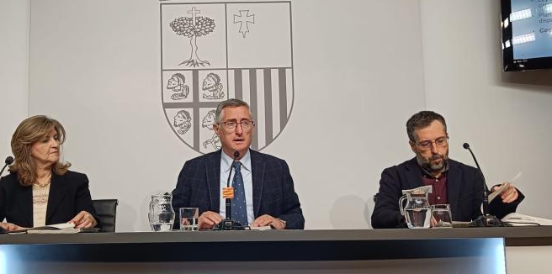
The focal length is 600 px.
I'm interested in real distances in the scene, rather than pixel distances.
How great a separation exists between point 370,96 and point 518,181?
1066mm

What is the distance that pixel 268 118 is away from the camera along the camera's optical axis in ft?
12.4

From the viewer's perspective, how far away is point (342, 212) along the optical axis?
3.74 m

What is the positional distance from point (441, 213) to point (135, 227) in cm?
204

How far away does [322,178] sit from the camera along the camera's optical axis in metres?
3.77

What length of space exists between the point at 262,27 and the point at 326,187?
111 cm

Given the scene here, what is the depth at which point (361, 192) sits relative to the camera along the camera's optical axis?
3.78 meters

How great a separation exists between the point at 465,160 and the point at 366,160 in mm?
601

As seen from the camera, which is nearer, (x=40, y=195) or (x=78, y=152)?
(x=40, y=195)

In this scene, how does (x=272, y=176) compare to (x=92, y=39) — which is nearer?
(x=272, y=176)

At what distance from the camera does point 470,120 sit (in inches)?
153

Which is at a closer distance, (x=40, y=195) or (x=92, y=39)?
(x=40, y=195)

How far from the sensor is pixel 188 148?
146 inches

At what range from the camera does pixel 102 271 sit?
196 cm

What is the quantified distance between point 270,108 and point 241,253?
186 centimetres

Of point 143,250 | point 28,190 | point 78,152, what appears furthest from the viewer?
point 78,152

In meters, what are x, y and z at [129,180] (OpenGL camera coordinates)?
(-0.92, -0.27, -3.66)

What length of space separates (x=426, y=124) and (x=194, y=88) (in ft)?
4.90

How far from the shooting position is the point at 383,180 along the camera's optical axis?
119 inches

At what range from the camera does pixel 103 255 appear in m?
1.97

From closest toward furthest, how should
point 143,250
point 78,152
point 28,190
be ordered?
1. point 143,250
2. point 28,190
3. point 78,152

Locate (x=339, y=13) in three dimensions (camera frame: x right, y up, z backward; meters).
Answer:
(0.41, 0.80, -3.95)

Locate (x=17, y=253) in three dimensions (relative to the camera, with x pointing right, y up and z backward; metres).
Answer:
(-0.87, -0.39, -1.94)
